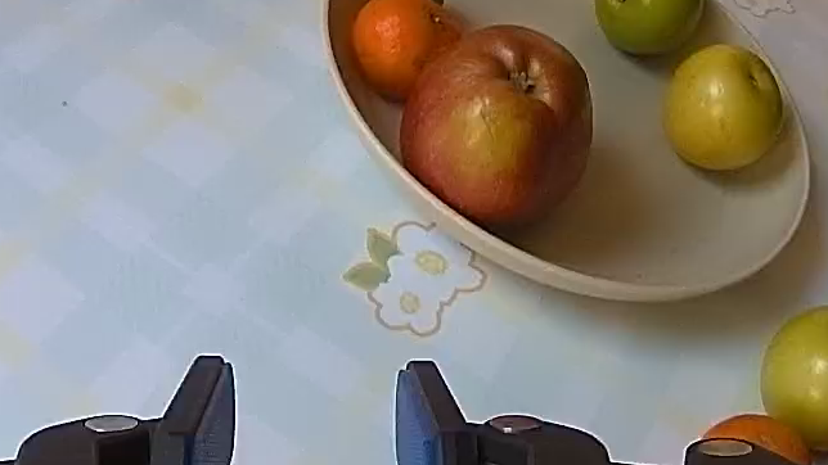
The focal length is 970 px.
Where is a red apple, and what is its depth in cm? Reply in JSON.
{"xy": [495, 127], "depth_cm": 26.9}
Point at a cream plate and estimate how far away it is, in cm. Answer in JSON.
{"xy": [652, 226], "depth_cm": 32.6}
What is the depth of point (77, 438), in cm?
9.9
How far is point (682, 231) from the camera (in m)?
0.327
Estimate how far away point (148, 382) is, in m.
0.256
